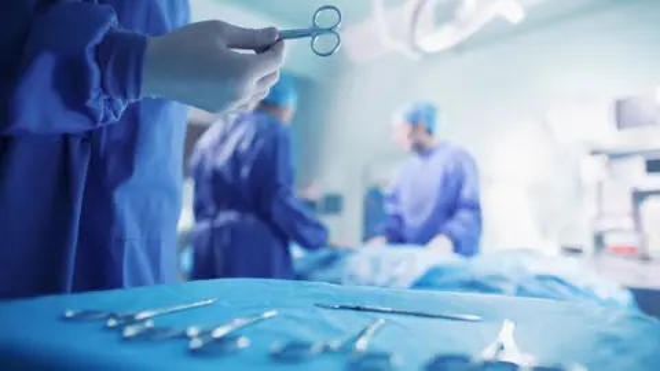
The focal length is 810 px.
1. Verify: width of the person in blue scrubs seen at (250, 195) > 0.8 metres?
nope
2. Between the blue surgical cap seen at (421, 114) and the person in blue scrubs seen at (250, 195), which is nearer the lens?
person in blue scrubs
